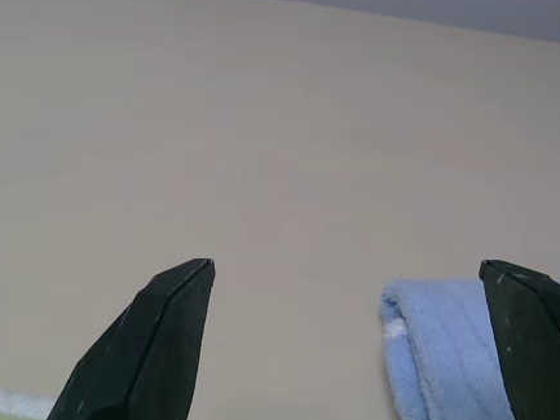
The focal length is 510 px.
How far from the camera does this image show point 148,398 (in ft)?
0.28

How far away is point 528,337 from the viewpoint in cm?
9.8

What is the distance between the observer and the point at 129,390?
78 millimetres

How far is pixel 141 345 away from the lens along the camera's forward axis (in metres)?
0.09

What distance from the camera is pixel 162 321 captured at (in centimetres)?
9.3

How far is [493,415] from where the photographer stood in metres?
0.17

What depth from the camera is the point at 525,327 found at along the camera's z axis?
3.92 inches

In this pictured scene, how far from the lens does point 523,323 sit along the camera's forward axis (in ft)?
0.33

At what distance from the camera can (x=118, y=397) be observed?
0.250 ft
